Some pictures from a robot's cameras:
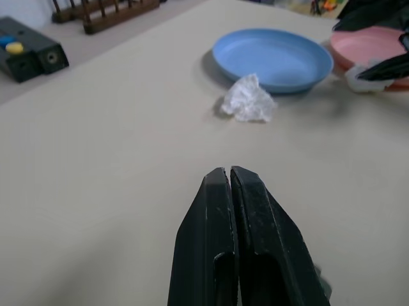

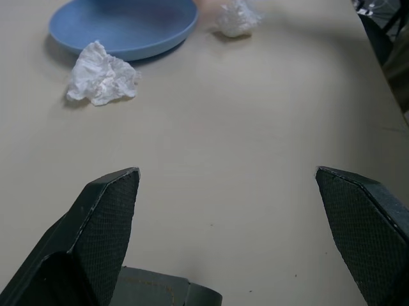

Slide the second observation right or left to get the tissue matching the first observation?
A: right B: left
A
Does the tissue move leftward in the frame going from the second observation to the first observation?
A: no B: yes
A
